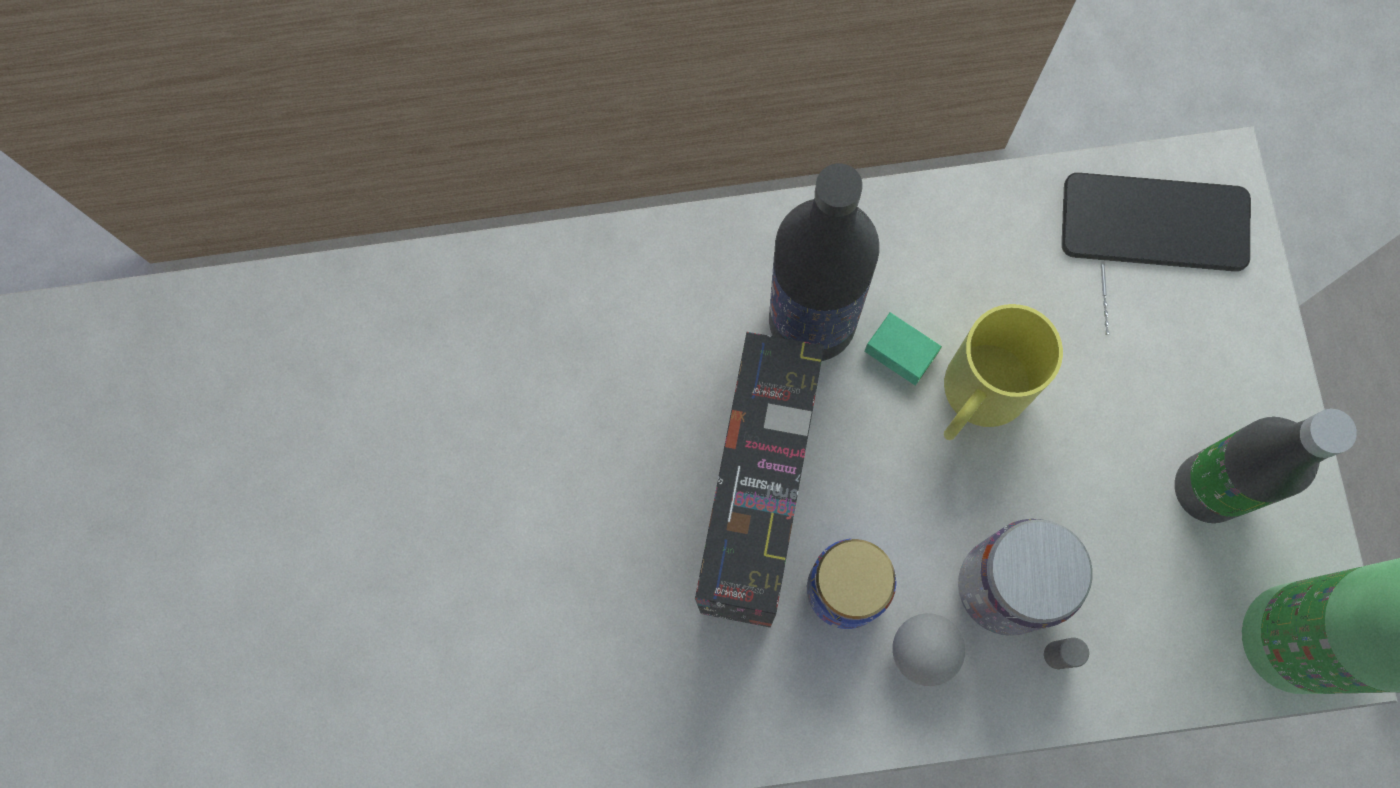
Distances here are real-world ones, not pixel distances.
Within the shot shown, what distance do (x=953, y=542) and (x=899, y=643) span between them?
0.11 metres

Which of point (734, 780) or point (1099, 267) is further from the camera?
point (1099, 267)

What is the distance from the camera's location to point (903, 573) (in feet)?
3.55

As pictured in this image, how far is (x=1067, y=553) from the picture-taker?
956 millimetres

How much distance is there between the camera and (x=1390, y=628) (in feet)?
2.72

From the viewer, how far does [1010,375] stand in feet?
3.66

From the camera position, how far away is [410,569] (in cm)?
109.5

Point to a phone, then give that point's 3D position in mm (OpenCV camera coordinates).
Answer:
(1156, 221), at (395, -149, 1139)

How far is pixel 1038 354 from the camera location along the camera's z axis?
1067 mm

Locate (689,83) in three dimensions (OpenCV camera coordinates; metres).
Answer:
(-0.014, -0.404, 1.709)

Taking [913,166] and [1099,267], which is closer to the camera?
[1099,267]

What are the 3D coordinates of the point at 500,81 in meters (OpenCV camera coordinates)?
(-0.248, -0.389, 1.637)

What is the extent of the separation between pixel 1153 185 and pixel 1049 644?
41.0cm

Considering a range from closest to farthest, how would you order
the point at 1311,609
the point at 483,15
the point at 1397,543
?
the point at 1311,609 → the point at 483,15 → the point at 1397,543

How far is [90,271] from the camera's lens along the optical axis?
2.06 metres

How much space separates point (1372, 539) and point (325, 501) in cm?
138.3

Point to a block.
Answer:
[902, 348]

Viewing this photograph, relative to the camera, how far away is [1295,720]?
1.85m

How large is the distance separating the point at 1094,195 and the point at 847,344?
0.839 feet
